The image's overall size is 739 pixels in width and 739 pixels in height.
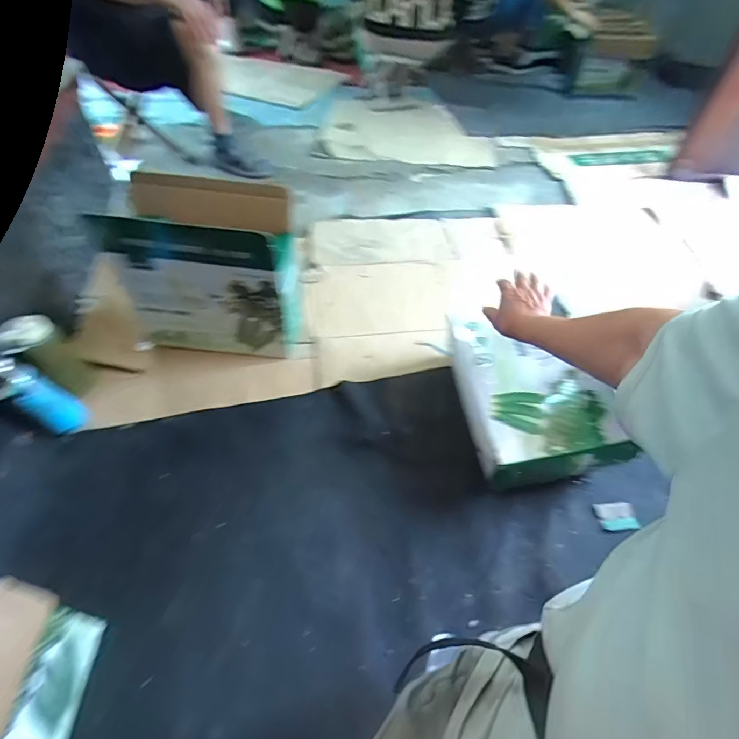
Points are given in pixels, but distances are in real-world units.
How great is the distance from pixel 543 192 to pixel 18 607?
171.1 cm

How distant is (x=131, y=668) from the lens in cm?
60.5

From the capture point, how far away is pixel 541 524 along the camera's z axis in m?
0.759

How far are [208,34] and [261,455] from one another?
105.5cm

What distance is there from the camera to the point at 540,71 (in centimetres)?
185.8

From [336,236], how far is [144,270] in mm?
592

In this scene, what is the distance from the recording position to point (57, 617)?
1.814 ft

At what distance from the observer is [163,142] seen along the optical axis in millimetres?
1391

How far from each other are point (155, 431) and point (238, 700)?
1.623 feet

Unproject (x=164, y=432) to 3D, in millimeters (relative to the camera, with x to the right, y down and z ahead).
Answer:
(-417, 128, 840)

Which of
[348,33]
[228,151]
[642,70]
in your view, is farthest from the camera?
[642,70]

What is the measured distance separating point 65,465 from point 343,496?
1.738 ft

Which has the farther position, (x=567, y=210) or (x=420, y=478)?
(x=567, y=210)

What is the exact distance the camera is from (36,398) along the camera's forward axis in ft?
2.413

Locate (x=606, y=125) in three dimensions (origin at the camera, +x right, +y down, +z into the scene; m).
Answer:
(1.072, -1.101, 1.867)

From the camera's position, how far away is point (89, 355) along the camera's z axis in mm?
918

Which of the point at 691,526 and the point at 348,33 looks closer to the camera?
the point at 691,526

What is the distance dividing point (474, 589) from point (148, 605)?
0.526 m

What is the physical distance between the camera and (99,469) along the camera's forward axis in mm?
790

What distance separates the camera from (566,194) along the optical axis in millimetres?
1517

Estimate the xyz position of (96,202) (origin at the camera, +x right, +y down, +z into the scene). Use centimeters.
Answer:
(-73.3, -44.8, 110.8)

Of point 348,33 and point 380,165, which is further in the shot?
point 348,33

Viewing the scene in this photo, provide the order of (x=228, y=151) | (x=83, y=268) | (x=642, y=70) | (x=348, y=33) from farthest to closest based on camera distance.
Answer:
1. (x=642, y=70)
2. (x=348, y=33)
3. (x=228, y=151)
4. (x=83, y=268)
